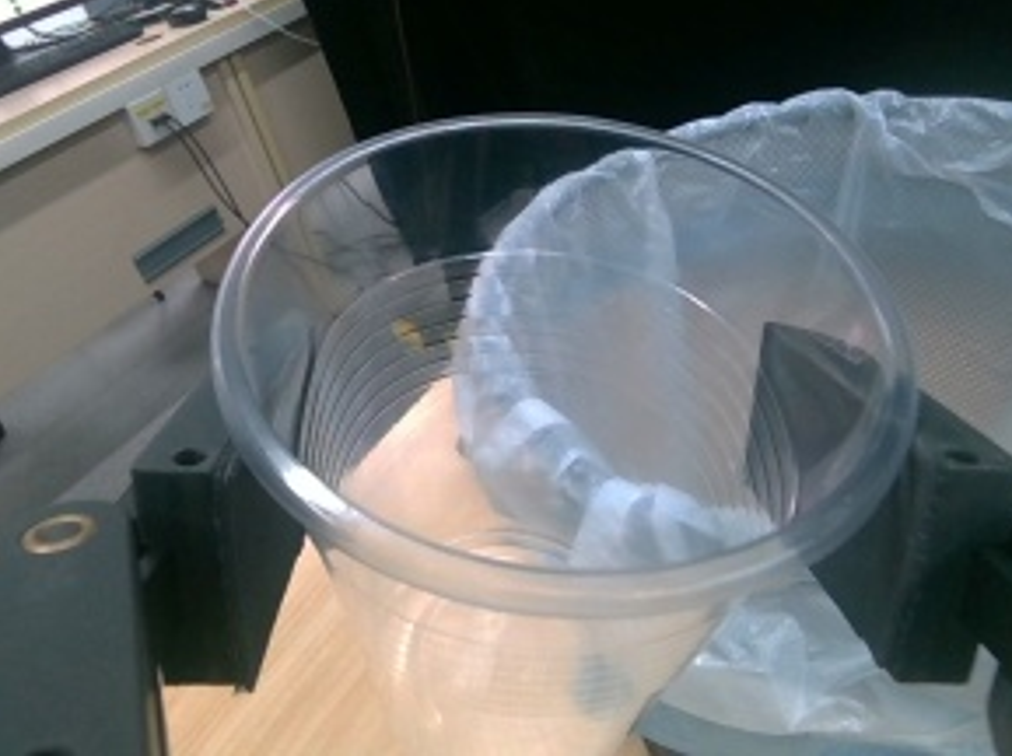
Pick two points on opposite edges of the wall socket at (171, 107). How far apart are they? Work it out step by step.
Real size ~ 16.0 cm
Edge pixels: (134, 128), (205, 89)
Apparent size = sqrt((205 - 134)**2 + (128 - 89)**2) = 81 px
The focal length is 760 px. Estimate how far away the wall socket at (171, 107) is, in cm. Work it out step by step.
Distance from the camera = focal length * real size / apparent size = 760 * 16.0 / 81 = 150.1 cm
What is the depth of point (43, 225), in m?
1.37
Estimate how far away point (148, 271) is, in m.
1.55
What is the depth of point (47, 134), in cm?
131.7
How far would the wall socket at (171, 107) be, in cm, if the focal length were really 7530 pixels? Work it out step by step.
Distance from the camera = focal length * real size / apparent size = 7530 * 16.0 / 81 = 1487.4 cm
